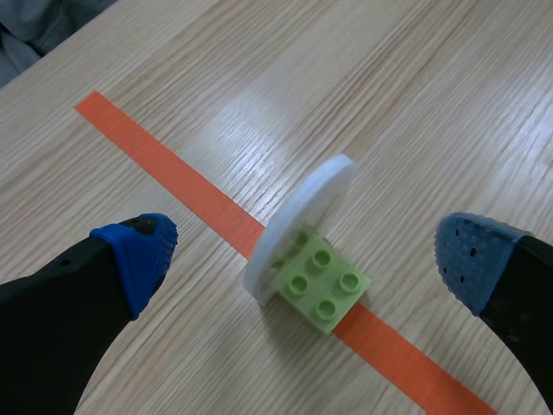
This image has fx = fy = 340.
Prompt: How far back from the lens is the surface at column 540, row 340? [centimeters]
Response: Its depth is about 7.6 centimeters.

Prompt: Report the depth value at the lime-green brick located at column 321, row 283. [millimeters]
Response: I'd estimate 162 millimeters.

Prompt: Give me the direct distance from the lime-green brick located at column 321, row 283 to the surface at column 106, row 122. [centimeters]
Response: That's roughly 18.8 centimeters.

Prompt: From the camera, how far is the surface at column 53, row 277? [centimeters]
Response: I'd estimate 6.7 centimeters.

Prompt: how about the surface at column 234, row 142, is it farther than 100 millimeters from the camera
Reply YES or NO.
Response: YES

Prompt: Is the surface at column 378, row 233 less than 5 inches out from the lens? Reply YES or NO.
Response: NO

